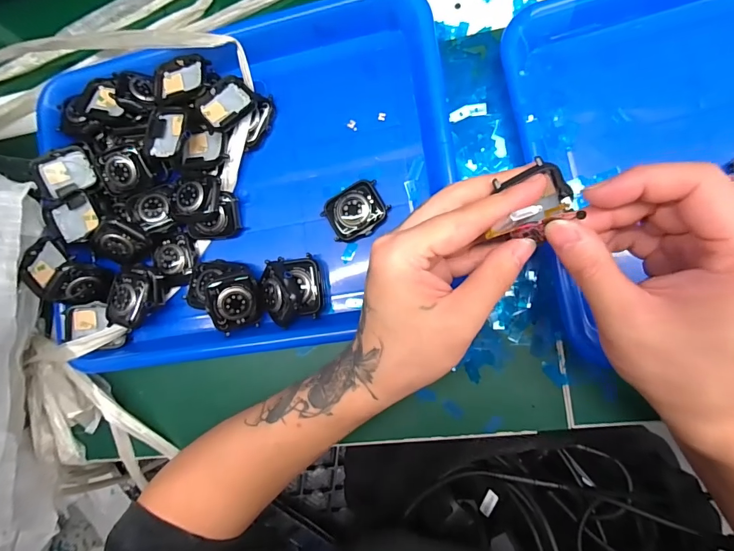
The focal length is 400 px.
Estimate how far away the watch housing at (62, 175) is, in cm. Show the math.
Endpoints: (37, 184), (91, 162)
Actual span ≈ 4.8 cm
Span in pixels = √((91 − 37)² + (184 − 162)²) = 58 px
Distance = focal length × actual span ÷ span in pixels = 400 × 4.8 ÷ 58 = 33.1 cm
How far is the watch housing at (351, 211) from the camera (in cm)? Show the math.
Endpoints: (330, 226), (381, 197)
Actual span ≈ 4.5 cm
Span in pixels = √((381 − 330)² + (226 − 197)²) = 59 px
Distance = focal length × actual span ÷ span in pixels = 400 × 4.5 ÷ 59 = 30.5 cm
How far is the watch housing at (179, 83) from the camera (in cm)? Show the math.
Endpoints: (155, 80), (207, 80)
Actual span ≈ 4.2 cm
Span in pixels = 207 − 155 = 52 px
Distance = focal length × actual span ÷ span in pixels = 400 × 4.2 ÷ 52 = 32.3 cm
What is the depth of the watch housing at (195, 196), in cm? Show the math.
Endpoints: (171, 198), (219, 198)
Actual span ≈ 3.8 cm
Span in pixels = 219 − 171 = 48 px
Distance = focal length × actual span ÷ span in pixels = 400 × 3.8 ÷ 48 = 31.7 cm
